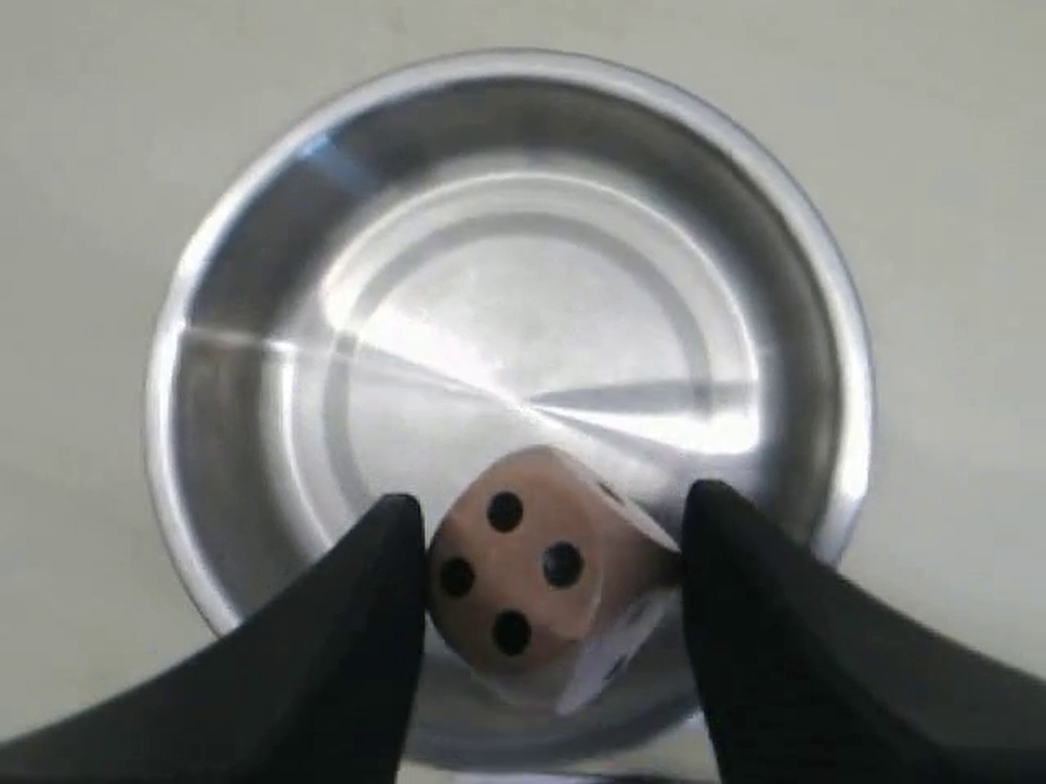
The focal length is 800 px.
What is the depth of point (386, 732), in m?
0.058
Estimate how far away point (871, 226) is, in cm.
23.3
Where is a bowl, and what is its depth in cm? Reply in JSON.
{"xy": [507, 74], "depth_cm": 20.3}
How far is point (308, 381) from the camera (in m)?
0.244
